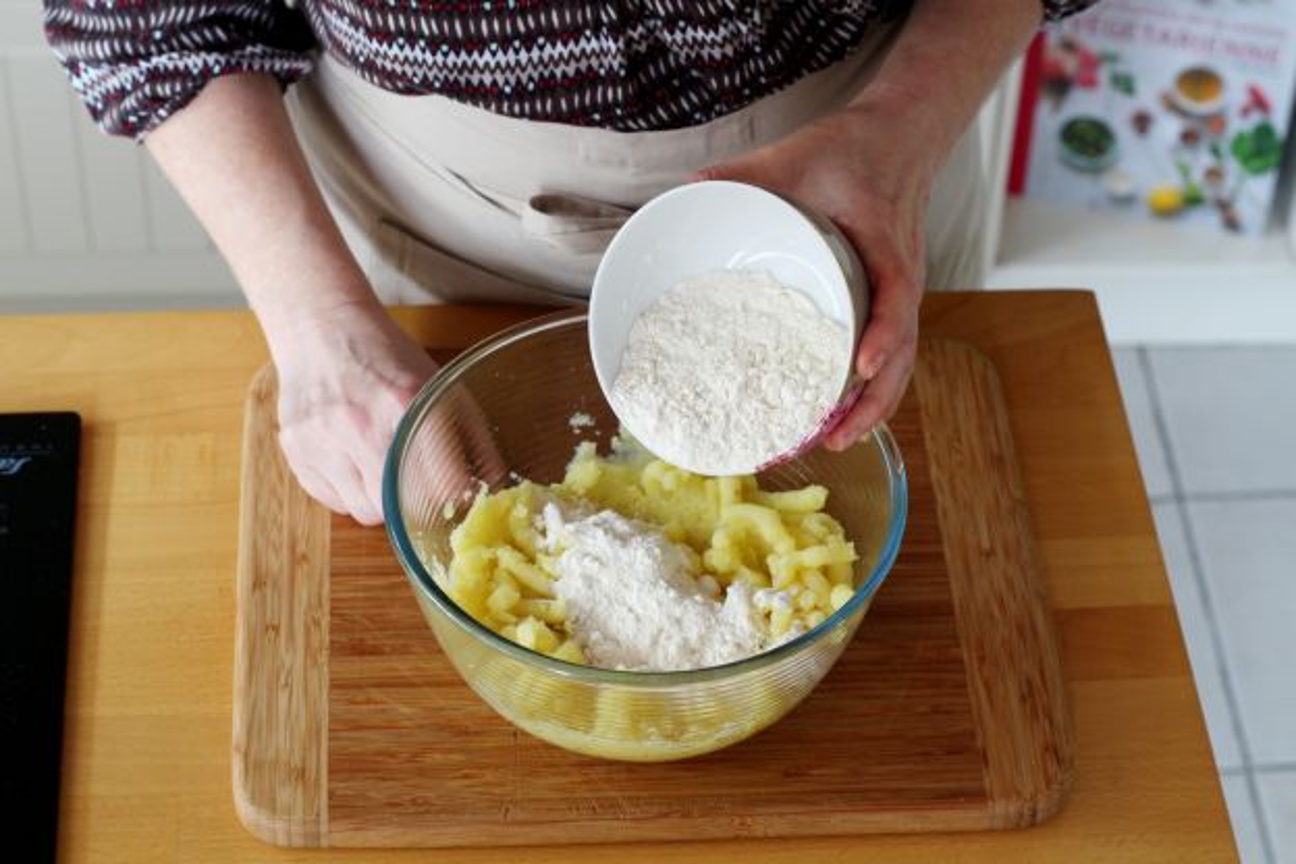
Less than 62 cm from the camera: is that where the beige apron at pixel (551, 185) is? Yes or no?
No
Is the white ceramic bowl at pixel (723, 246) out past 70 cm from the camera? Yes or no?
Yes
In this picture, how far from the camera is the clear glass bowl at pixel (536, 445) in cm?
Around 121.1 cm.
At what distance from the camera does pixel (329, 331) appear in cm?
Roughly 118.8 cm from the viewpoint.
